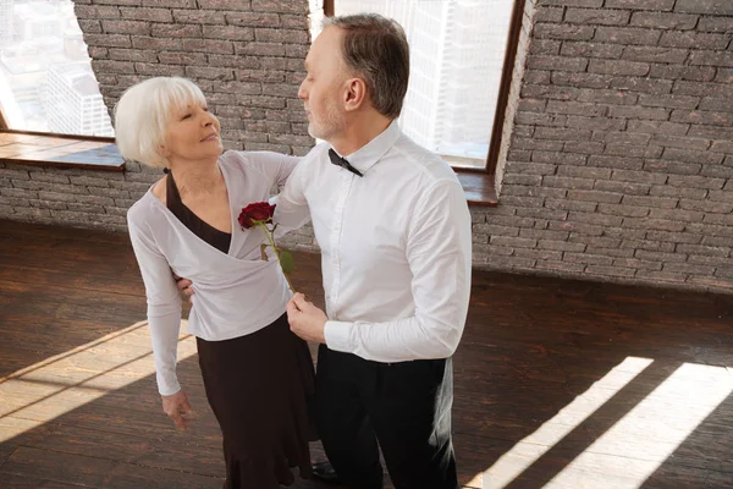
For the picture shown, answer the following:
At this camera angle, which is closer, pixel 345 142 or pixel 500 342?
pixel 345 142

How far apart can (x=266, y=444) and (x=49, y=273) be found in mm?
2276

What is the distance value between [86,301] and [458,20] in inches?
104

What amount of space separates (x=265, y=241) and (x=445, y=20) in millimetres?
1742

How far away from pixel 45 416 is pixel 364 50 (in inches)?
88.3

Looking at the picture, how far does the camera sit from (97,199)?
11.5 ft

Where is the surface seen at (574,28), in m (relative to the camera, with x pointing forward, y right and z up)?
(2.40, 0.98, 1.01)

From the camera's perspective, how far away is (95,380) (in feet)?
8.20

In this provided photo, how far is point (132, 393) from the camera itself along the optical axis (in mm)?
2434

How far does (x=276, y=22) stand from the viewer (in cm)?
262

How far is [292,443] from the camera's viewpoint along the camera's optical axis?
1.87 meters

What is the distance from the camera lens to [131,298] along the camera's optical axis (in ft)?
9.90

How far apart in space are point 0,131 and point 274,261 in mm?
3203

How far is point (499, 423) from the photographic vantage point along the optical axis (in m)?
2.31

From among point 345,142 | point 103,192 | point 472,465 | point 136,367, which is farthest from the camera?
point 103,192

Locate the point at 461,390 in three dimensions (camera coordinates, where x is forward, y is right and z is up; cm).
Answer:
(246, 46, -70)

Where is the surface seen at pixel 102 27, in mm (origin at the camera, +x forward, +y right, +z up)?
(2793, -1444, 1184)

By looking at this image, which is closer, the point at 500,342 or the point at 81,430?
the point at 81,430

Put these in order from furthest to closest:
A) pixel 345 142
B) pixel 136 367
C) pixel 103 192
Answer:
pixel 103 192 → pixel 136 367 → pixel 345 142

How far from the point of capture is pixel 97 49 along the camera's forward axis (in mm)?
2873

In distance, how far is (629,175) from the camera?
2.79m

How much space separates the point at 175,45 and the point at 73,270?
5.14ft
